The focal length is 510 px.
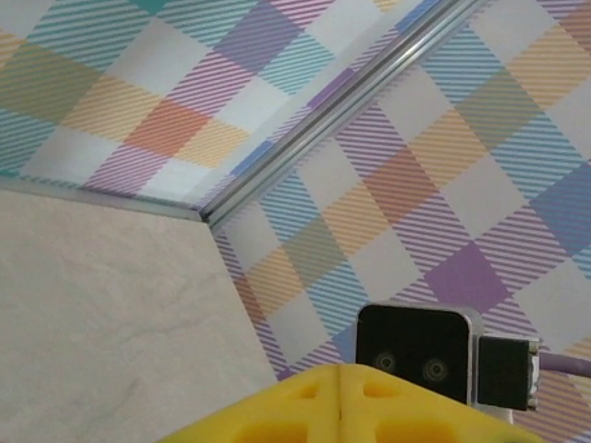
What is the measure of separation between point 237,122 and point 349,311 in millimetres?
329

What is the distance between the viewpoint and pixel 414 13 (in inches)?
28.10

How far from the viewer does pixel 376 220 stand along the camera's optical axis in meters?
0.762

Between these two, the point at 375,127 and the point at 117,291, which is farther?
the point at 375,127

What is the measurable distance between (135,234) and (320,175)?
0.975 ft

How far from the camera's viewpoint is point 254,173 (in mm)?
861

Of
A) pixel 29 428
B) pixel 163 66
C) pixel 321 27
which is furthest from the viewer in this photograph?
pixel 321 27

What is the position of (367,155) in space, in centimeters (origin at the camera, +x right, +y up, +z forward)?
(11.3, 10.3, 78.1)

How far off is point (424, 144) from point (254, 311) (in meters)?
0.392

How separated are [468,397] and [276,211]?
0.711 metres

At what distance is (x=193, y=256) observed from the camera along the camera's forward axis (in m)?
0.775

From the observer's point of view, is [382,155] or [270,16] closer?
[270,16]

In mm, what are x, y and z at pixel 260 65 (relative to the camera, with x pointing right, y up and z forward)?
(-45, 206, 665)

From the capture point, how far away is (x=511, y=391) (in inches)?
6.24

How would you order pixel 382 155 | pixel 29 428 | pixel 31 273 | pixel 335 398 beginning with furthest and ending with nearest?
pixel 382 155 > pixel 31 273 > pixel 29 428 > pixel 335 398

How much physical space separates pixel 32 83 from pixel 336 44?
1.250ft

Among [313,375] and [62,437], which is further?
[62,437]

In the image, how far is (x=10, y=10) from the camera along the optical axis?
463 mm

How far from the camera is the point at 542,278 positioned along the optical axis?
62.8 centimetres

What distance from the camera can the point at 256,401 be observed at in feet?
0.253

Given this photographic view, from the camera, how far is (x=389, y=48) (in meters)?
0.746

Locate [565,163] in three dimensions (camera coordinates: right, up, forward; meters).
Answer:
(0.349, 0.075, 0.625)

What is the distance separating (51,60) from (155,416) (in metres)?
0.384
